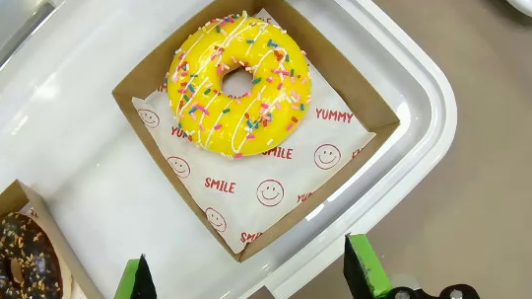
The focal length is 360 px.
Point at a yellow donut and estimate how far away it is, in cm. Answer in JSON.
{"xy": [249, 124], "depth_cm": 21.1}
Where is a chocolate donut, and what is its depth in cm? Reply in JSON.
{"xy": [22, 262], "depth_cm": 22.7}
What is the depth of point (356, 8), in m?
0.227
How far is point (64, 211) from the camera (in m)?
0.260
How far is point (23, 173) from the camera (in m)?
0.272
